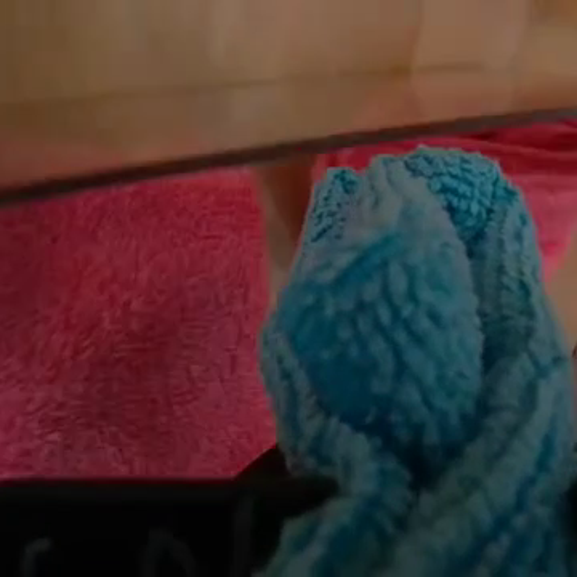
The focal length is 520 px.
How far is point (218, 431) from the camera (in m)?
0.20
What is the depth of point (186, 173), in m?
0.15
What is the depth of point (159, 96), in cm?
13.8
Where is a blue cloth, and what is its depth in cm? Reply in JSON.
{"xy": [414, 363], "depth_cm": 7.1}
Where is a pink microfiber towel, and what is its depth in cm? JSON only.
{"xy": [52, 318], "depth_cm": 14.9}
